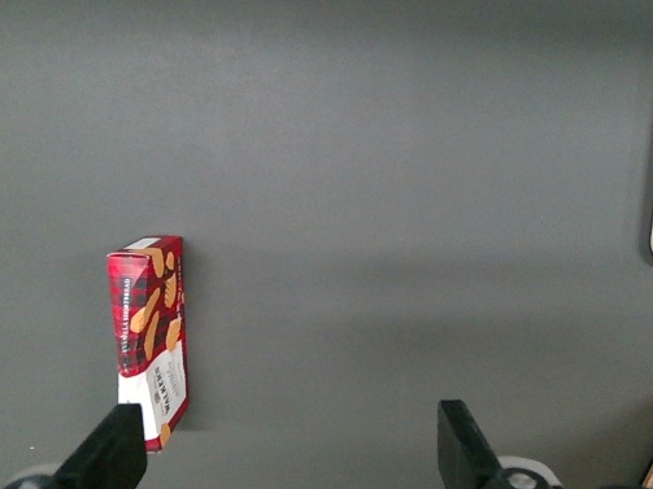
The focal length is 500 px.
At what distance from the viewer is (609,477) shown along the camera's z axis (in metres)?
0.618

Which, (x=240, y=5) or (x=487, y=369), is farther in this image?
(x=487, y=369)

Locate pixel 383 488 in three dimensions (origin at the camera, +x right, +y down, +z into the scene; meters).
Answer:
(0.067, 0.288, 0.592)

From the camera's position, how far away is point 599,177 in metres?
0.539

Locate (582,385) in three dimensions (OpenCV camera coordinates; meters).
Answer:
(0.292, 0.162, 0.574)

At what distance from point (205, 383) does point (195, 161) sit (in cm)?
24.7

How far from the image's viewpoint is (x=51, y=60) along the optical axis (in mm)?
507

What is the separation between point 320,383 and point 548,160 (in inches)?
13.70

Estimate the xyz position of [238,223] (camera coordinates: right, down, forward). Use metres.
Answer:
(-0.094, -0.022, 0.537)

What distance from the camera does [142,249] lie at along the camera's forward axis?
0.470 m

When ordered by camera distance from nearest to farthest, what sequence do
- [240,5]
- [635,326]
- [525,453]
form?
[240,5] → [635,326] → [525,453]

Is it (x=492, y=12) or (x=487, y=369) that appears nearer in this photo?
(x=492, y=12)

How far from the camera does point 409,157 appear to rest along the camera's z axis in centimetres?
53.0

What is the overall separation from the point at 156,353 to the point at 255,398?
13.9cm

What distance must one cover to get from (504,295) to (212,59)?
40.0 cm

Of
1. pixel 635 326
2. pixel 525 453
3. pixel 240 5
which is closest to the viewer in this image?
pixel 240 5

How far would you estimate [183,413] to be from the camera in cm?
56.3

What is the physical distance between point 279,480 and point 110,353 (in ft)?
0.800

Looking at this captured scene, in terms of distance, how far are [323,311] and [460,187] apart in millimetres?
199

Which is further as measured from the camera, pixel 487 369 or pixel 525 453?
pixel 525 453

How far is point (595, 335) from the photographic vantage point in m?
0.566

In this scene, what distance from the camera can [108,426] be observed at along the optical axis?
0.126 m

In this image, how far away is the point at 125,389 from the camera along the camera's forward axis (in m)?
0.502
